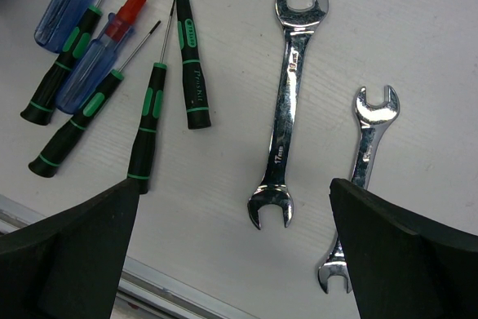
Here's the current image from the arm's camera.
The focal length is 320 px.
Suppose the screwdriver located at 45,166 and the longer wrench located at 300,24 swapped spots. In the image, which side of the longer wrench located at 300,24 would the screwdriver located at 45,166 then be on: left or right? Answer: right
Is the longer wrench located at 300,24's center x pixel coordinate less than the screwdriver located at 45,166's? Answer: no
